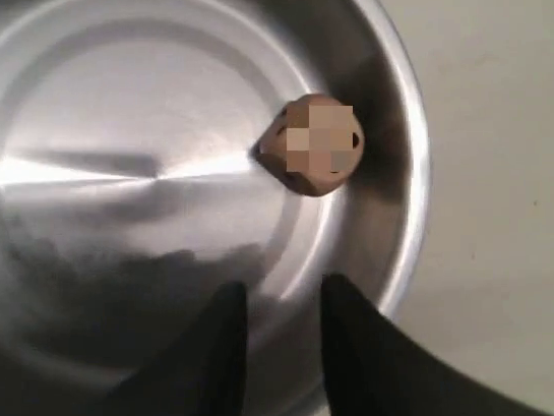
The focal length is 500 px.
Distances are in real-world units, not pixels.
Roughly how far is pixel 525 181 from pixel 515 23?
0.241 feet

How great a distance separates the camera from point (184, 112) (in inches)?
7.38

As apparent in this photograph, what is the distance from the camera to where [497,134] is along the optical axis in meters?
0.235

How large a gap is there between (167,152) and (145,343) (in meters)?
0.071

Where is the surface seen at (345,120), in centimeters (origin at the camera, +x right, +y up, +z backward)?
(2.4, 3.1, -17.9)

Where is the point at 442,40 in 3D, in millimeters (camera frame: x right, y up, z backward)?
(74, 75, -225)

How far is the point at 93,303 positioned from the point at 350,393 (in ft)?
0.443

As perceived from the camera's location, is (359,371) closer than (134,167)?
Yes

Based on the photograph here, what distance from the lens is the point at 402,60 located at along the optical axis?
16.6 cm

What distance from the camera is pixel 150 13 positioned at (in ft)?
0.595

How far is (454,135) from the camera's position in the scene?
0.228 m

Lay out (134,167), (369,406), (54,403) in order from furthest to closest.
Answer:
(134,167) → (54,403) → (369,406)

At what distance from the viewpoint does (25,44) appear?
0.556 ft

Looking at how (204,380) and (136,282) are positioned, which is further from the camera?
(136,282)

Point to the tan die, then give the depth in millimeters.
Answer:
[312, 144], 177 millimeters

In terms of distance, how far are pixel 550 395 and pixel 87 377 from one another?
0.213 m

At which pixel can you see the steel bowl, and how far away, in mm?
(93, 127), 178 mm

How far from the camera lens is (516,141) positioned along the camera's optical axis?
0.782 ft

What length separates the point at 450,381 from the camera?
0.072 m
